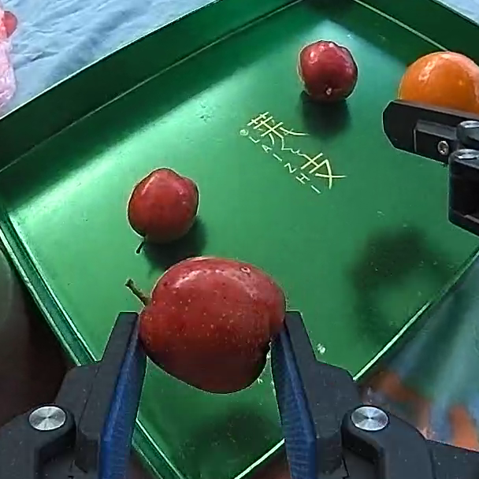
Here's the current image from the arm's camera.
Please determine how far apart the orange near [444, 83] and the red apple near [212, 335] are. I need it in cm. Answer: 12.5 centimeters
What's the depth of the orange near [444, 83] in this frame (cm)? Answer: 15.7 centimeters
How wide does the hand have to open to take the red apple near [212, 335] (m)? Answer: 0.030 meters
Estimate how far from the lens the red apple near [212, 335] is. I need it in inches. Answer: 4.0 inches
